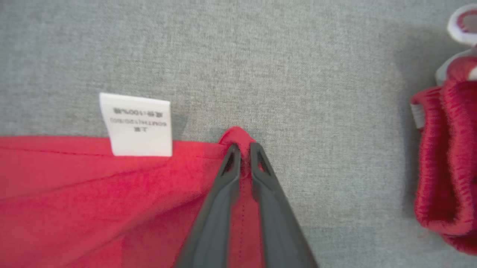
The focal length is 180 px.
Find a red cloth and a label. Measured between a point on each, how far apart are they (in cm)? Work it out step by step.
Red cloth: pixel (100, 209), depth ≈ 8.6 cm
Label: pixel (136, 116), depth ≈ 7.5 cm
Gap in the image plane ≈ 4.9 cm
Depth gap = 8.6 - 7.5 = 1.1 cm
Distance = √(gap in the image plane² + depth gap²) = √(4.9² + 1.1²) = 5.0 cm
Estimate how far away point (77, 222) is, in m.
0.084
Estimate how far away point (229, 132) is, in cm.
9.9
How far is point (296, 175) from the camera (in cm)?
10.5
